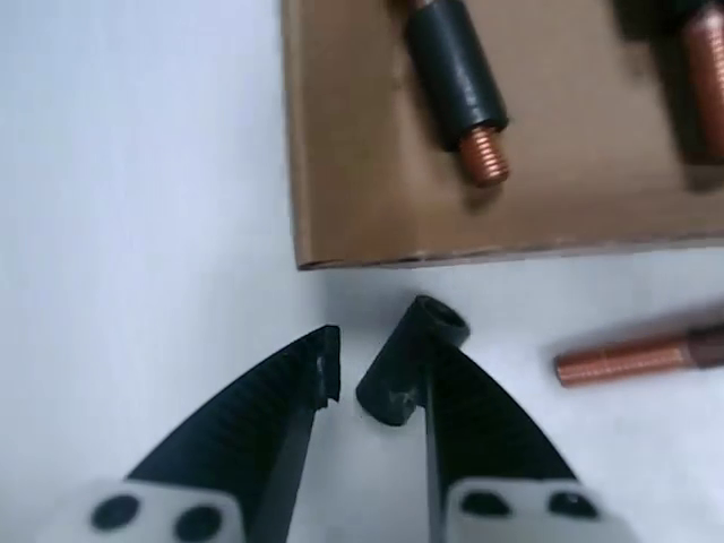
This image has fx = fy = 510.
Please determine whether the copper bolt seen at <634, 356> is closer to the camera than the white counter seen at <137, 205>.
Yes
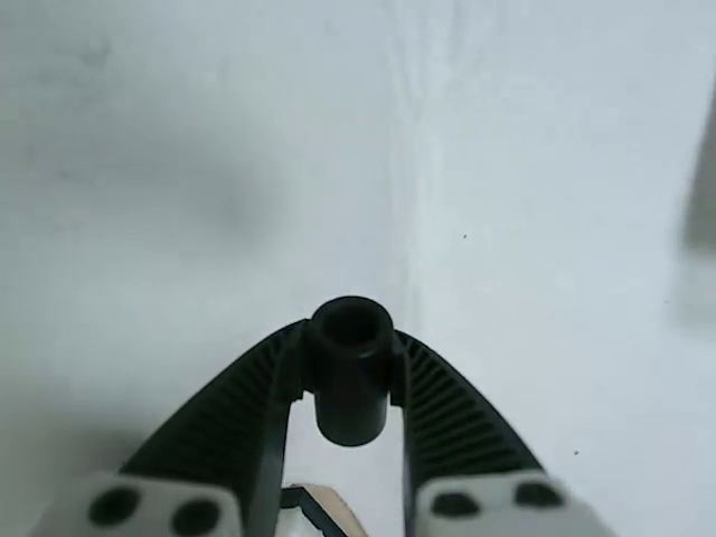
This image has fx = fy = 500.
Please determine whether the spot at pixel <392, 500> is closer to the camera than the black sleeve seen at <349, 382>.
No
